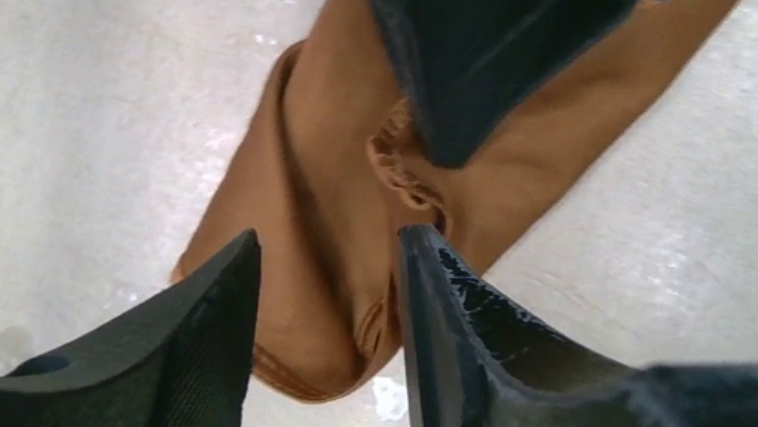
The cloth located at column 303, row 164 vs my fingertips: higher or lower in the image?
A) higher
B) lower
A
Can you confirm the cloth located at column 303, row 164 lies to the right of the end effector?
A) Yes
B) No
B
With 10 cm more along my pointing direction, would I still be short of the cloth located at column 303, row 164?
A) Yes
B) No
B
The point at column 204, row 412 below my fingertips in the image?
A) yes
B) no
A
